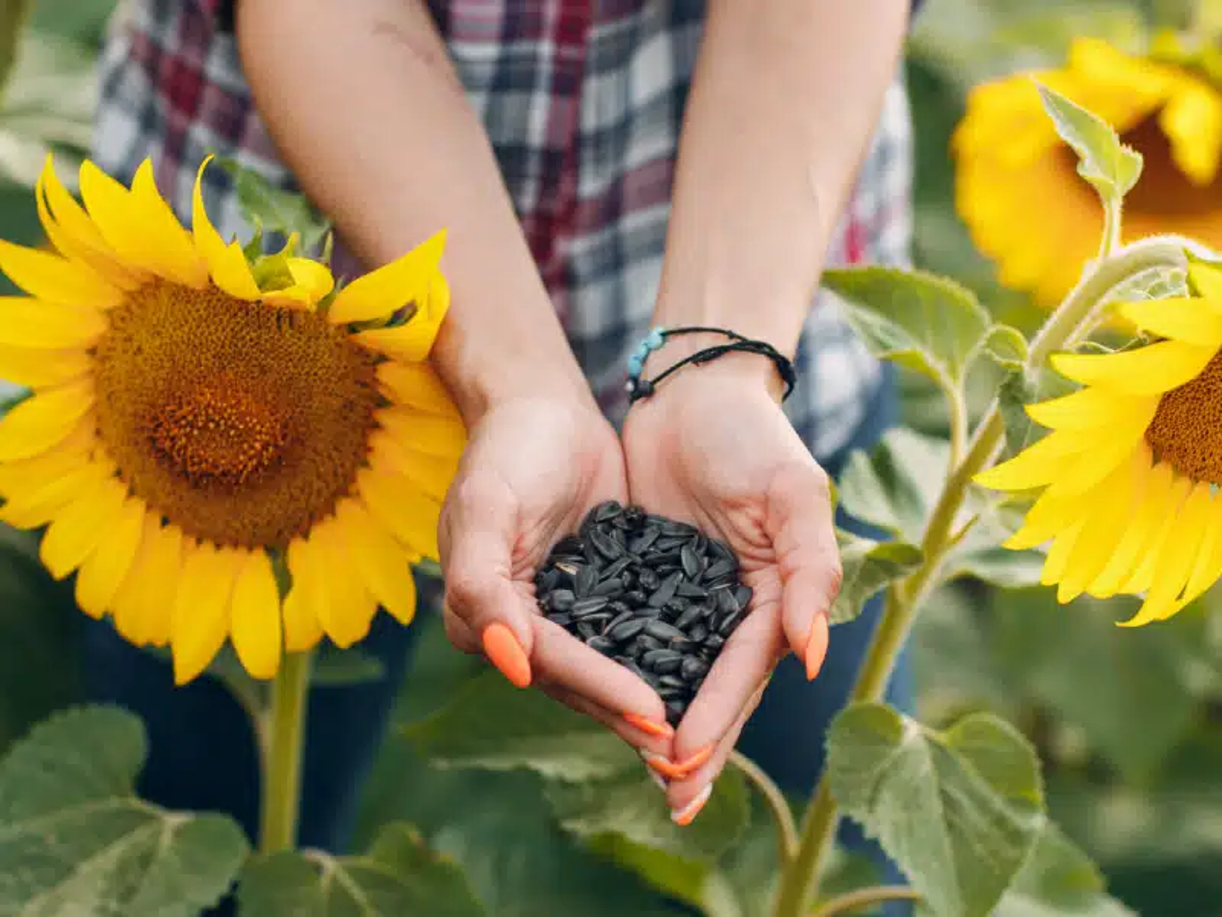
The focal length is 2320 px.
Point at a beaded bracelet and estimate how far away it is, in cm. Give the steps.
Position in the image: (698, 358)
Endpoints: (628, 361), (792, 361)
Size in the image = 792 - 628 = 164 px
Actual size: about 6.4 cm
Depth = focal length * actual size / size in the image = 2320 * 6.4 / 164 = 90.5 cm
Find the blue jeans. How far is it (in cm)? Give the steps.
Position in the image: (365, 708)
Endpoints: (90, 696), (903, 671)
Size in the image = sqrt((903 - 90)^2 + (696 - 671)^2) = 813 px
Actual size: about 39.5 cm
Depth = focal length * actual size / size in the image = 2320 * 39.5 / 813 = 112.7 cm
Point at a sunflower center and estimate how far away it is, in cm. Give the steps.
Position in the image: (234, 413)
Endpoints: (96, 346), (356, 471)
Size in the image = sqrt((356 - 96)^2 + (471 - 346)^2) = 288 px
Actual size: about 11.0 cm
Depth = focal length * actual size / size in the image = 2320 * 11.0 / 288 = 88.6 cm
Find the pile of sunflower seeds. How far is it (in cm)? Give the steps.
Position in the image: (646, 596)
Endpoints: (561, 540), (721, 647)
Size in the image = sqrt((721 - 561)^2 + (647 - 540)^2) = 192 px
Actual size: about 7.3 cm
Depth = focal length * actual size / size in the image = 2320 * 7.3 / 192 = 88.2 cm
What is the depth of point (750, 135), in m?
0.922
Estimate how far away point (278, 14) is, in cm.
92.1
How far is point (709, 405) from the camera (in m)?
0.880
